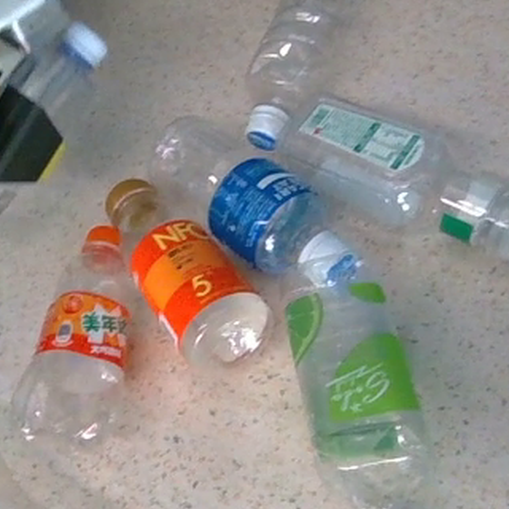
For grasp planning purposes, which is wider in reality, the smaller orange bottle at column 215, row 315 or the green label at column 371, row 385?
smaller orange bottle

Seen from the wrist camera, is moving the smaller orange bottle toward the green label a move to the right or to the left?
right

